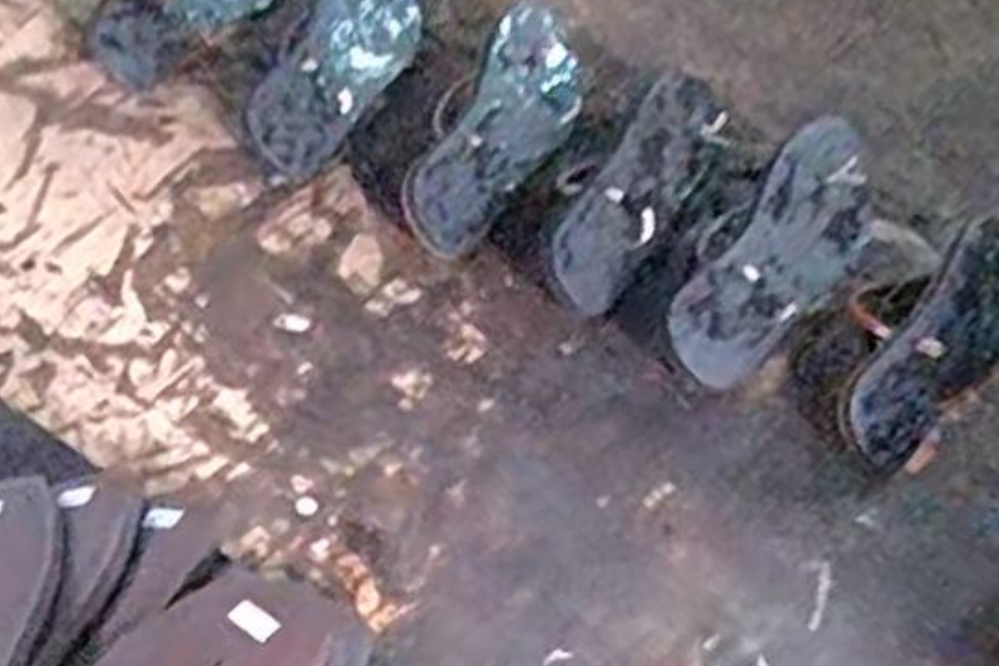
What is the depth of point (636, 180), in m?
0.84
